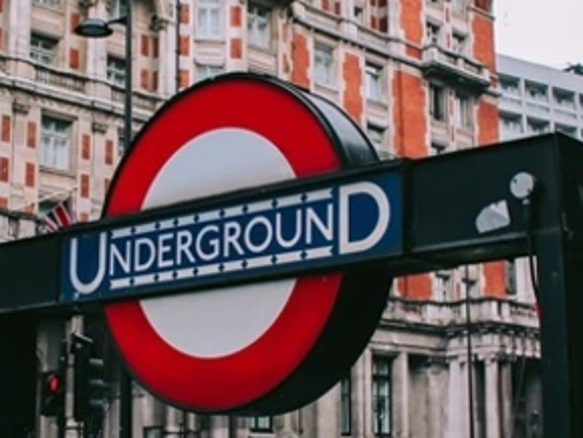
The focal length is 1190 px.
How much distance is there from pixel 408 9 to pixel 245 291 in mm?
60314

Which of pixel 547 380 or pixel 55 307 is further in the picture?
pixel 55 307

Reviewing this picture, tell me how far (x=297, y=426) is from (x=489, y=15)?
2874cm

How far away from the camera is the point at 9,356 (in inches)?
154

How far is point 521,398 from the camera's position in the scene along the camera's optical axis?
59179 millimetres

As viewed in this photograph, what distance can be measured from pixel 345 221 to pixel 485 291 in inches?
2306

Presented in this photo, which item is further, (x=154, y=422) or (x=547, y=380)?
(x=154, y=422)

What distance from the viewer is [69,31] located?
4656cm

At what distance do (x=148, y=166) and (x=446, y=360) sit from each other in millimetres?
55438

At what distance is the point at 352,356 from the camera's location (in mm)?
2992

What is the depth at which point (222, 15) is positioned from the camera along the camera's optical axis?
50.5 m

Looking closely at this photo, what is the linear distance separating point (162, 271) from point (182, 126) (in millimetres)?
425

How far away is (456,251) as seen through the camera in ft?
9.44

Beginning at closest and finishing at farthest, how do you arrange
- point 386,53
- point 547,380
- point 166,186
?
point 547,380 → point 166,186 → point 386,53

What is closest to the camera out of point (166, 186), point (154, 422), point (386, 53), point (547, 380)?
point (547, 380)

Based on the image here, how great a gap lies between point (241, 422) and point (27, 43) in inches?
648

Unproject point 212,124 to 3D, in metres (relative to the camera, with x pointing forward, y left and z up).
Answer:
(3.29, 0.22, 0.26)

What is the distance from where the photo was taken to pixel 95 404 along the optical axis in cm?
1553

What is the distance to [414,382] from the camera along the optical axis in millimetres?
57793

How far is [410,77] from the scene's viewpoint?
61590 millimetres

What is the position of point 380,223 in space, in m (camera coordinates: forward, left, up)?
(2.90, -0.21, -0.01)

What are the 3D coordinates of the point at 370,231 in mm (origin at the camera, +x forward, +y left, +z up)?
(2899, -188, -30)

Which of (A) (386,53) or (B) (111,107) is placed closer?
(B) (111,107)
